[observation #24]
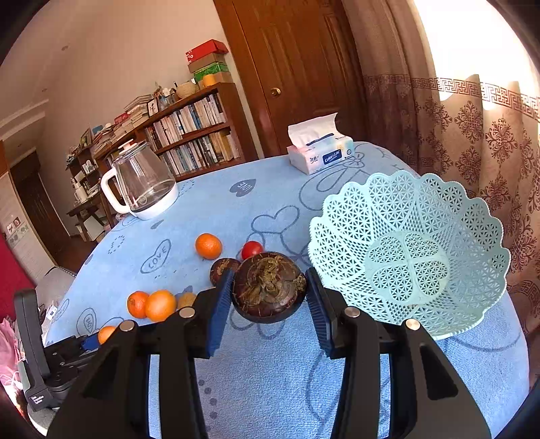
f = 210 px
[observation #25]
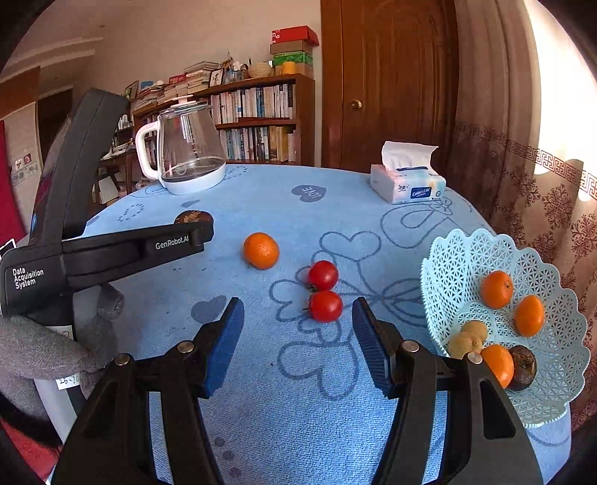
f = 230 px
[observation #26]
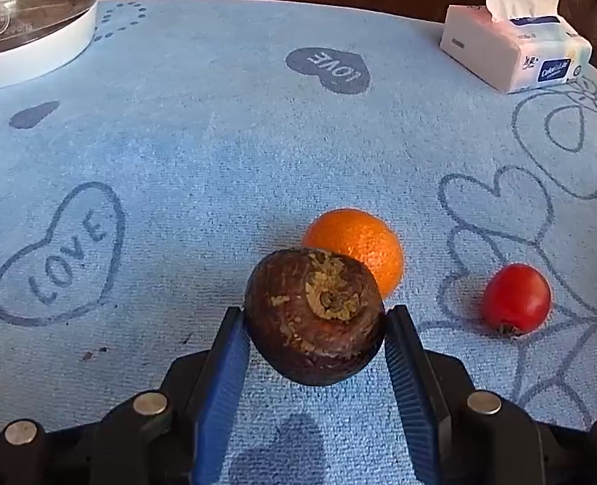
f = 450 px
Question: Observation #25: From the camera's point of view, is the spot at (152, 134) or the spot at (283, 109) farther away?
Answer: spot at (152, 134)

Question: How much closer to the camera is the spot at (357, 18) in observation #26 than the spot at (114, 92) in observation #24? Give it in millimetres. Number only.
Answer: 824

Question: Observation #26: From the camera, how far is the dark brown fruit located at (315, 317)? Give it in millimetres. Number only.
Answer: 114

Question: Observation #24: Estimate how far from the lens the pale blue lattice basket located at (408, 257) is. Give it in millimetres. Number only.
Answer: 190

